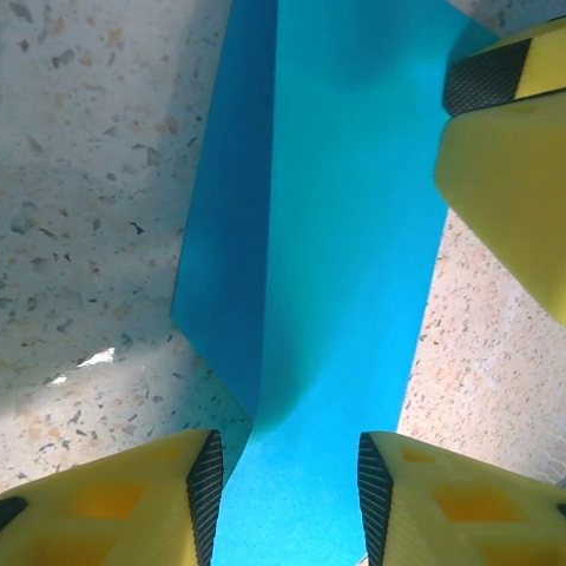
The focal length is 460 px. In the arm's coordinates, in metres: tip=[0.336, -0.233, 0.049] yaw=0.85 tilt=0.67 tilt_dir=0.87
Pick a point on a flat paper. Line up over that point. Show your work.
Flat paper: at (349, 236)
Spot straight below the gripper: (208, 371)
Gap right in the image: about 0.048 m
Gap up in the image: about 0.025 m
Image right, in the arm's axes = (cos(yaw), sin(yaw)) = (cos(0.85), sin(0.85)) = (0.660, 0.751)
Image up, in the arm's axes = (-sin(yaw), cos(yaw)) = (-0.751, 0.660)
Move = gap right * image right + gap up * image up = 0.048 * (0.660, 0.751) + 0.025 * (-0.751, 0.660) = (0.013, 0.053) m
Goal = tip + move = (0.336, -0.233) + (0.013, 0.053) = (0.349, -0.180) m
Distance to move = sqrt(0.013^2 + 0.053^2) = 0.055 m
Lined up before the move (within 0.02 m)? 0.055 >= 0.02, so no
